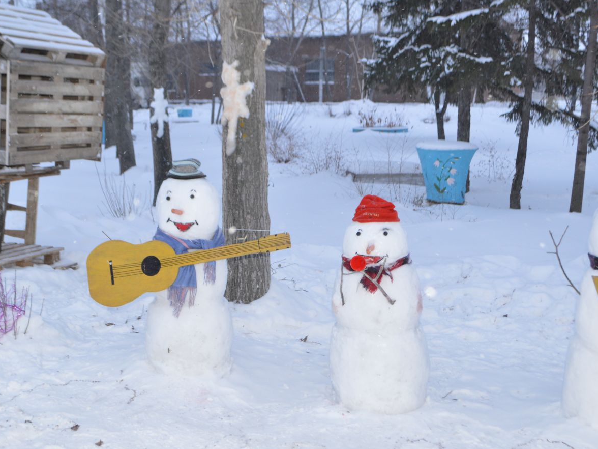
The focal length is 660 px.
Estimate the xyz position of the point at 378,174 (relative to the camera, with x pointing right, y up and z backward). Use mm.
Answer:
(1678, 1062, -14358)

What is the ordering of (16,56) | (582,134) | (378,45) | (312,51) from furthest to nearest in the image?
(312,51) > (378,45) > (582,134) > (16,56)

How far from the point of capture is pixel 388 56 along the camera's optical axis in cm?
1213

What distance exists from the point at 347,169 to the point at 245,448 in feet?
36.2

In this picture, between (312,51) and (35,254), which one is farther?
(312,51)

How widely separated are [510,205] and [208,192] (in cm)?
827

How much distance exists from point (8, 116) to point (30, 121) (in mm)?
281

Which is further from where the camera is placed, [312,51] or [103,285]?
[312,51]

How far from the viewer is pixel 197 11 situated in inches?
237

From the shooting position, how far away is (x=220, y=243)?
4371mm

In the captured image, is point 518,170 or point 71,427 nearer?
point 71,427

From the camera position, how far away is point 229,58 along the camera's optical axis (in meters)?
5.67

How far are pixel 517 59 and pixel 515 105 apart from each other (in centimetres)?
107

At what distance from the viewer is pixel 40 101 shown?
6.08 metres

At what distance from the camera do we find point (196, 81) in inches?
1460

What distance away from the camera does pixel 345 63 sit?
30.7 m

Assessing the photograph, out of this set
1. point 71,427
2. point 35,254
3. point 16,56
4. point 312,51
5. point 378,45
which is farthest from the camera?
point 312,51

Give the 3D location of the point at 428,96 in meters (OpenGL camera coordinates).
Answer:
(2.36, 2.33, -12.47)

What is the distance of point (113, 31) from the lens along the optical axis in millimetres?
13235

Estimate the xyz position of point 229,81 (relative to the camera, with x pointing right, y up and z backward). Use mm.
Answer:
(-591, 1207, -5621)

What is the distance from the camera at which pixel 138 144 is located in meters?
20.7

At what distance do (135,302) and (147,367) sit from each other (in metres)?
1.83

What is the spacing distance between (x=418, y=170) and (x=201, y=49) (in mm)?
13002
